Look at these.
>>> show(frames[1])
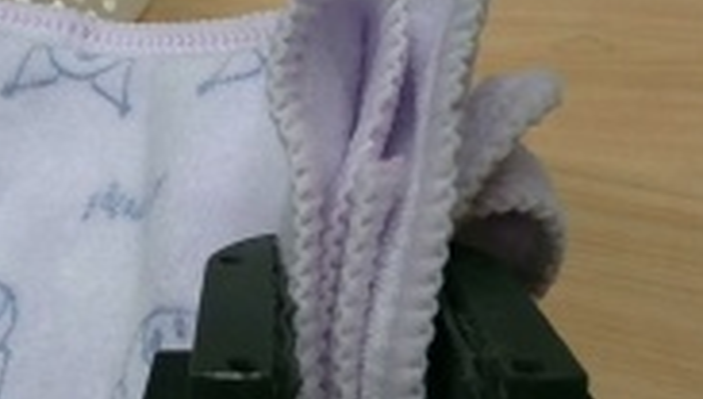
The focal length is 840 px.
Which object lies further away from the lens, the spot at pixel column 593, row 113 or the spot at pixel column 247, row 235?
My answer is the spot at pixel column 593, row 113.

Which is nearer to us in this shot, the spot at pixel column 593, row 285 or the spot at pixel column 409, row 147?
The spot at pixel column 409, row 147.

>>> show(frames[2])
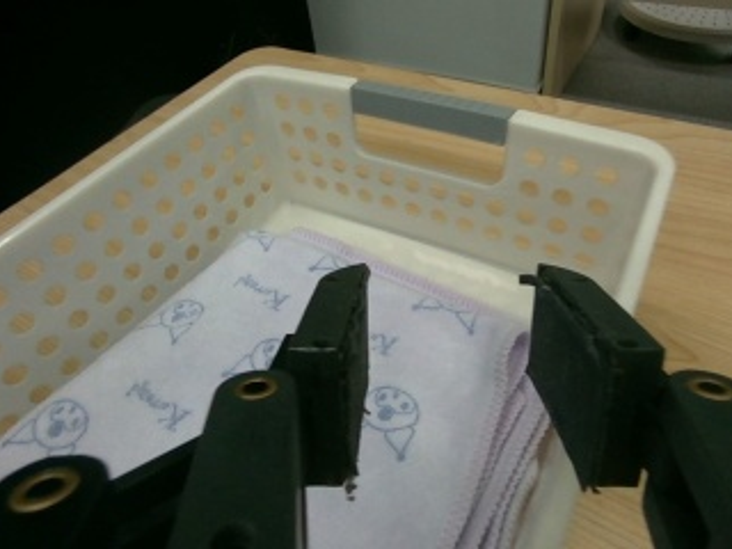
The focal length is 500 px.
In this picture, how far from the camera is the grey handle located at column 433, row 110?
It's roughly 215 mm from the lens.

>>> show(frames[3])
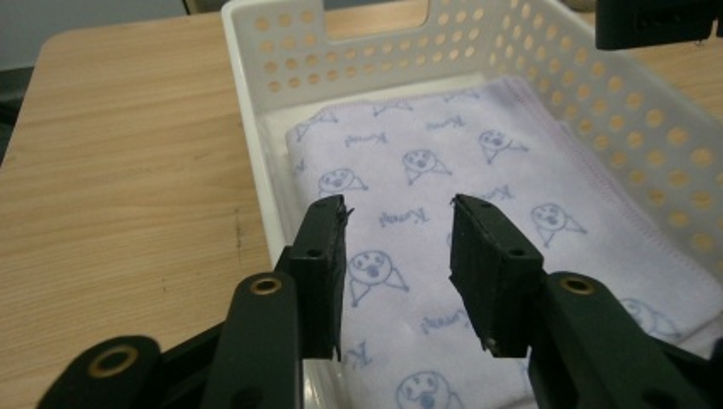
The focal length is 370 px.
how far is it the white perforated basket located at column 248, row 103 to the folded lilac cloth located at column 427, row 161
Approximately 109 mm.

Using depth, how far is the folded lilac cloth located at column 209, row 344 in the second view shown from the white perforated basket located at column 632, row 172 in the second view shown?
About 179 mm, straight-line.

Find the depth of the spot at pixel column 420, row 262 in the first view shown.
Estimated at 86 mm.

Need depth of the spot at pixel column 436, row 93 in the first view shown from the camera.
90 mm.

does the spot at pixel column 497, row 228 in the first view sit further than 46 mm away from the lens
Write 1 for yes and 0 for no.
1

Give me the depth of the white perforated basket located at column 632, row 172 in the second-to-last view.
178 mm from the camera.

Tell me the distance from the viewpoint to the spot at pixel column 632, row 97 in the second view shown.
The camera is 1319 mm from the spot at pixel column 632, row 97 in the second view shown.

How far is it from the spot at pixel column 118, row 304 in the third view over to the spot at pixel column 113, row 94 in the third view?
190 mm

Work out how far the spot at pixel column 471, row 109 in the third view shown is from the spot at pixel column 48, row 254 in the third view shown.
Best guess: 276 mm.

